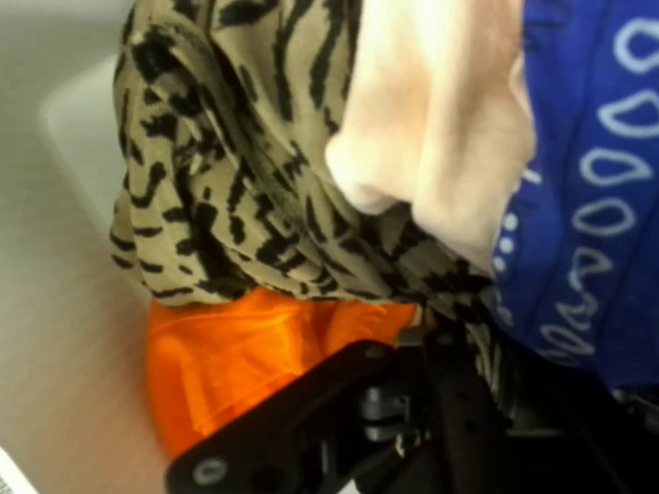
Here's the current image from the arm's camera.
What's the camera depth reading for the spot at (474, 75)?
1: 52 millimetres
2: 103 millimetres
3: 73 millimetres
3: 73 millimetres
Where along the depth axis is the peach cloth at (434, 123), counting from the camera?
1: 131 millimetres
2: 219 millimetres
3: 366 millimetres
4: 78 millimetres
4: 78 millimetres
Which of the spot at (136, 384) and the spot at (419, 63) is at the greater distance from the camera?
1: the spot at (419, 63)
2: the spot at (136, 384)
2: the spot at (136, 384)
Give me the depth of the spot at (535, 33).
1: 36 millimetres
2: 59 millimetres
2: 59 millimetres
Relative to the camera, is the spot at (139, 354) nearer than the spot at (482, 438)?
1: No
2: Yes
1: No
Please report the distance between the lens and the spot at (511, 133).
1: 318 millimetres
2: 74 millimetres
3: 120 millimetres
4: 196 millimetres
2: 74 millimetres
